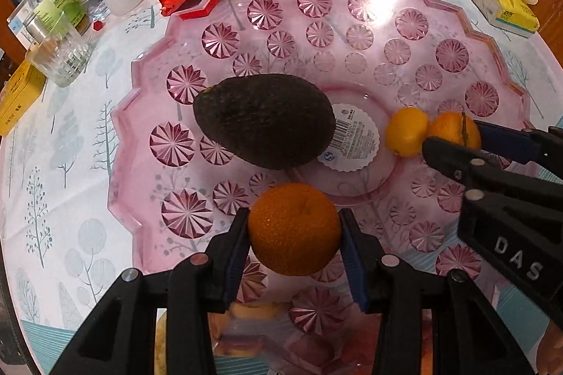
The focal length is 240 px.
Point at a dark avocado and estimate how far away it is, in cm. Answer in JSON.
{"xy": [264, 120], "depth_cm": 11.5}
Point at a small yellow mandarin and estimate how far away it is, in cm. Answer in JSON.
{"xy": [405, 130], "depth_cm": 14.1}
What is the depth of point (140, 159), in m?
0.110
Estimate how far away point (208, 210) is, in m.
0.123
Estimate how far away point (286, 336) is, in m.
0.082
